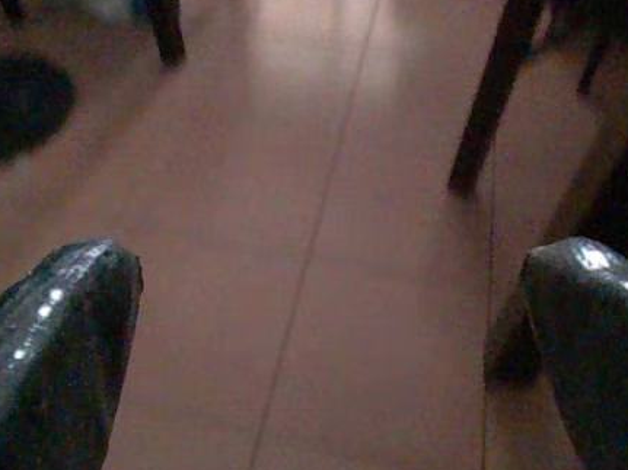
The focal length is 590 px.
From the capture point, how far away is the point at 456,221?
3.165 feet

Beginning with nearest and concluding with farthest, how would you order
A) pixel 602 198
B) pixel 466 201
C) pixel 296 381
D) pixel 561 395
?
pixel 561 395 → pixel 602 198 → pixel 296 381 → pixel 466 201

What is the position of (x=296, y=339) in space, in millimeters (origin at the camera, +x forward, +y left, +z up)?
(861, 25, -152)

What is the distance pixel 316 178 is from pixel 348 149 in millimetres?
92

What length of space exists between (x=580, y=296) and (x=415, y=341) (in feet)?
2.59

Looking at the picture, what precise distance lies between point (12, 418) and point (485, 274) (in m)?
0.89

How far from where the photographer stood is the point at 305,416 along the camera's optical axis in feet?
2.62

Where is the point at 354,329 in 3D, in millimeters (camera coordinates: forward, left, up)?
(866, -60, -138)

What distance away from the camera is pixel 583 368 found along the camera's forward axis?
3.27 inches

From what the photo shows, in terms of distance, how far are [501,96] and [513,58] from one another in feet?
0.21

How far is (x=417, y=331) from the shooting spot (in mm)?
860

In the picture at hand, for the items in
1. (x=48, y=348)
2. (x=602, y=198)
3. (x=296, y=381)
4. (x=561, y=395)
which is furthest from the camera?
(x=296, y=381)

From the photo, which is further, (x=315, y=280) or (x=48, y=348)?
(x=315, y=280)

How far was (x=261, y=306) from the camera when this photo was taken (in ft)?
2.93

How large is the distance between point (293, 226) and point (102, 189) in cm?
34.7

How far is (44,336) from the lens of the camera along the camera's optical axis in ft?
0.23

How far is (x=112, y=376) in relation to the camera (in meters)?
0.09

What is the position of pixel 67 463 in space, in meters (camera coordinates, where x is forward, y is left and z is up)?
(0.072, 0.030, -0.028)

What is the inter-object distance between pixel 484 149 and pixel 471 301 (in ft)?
0.79

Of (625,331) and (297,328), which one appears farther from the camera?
(297,328)

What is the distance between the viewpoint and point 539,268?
9.8 centimetres

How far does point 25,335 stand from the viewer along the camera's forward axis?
69mm

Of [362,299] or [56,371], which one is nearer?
[56,371]
